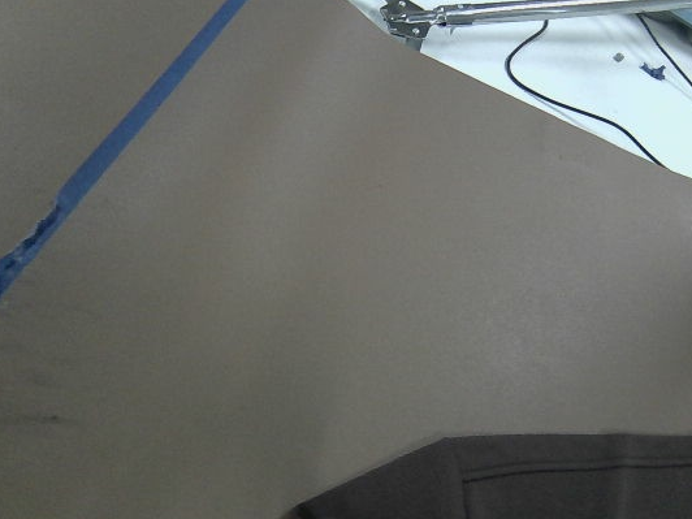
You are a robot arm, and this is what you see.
dist the surface at (294, 252) to the surface at (135, 367), in m? Format: JSON -> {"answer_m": 0.085}
What distance is the surface at (135, 367) from the camera at, in m? Format: JSON -> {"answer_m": 0.234}
what depth is the surface at (294, 252) at
Report lengths in m. Format: JSON -> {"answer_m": 0.279}
Which of the surface at (556, 402) or the surface at (38, 392) is the shorter distance from the camera? Format: JSON -> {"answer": "surface at (38, 392)"}
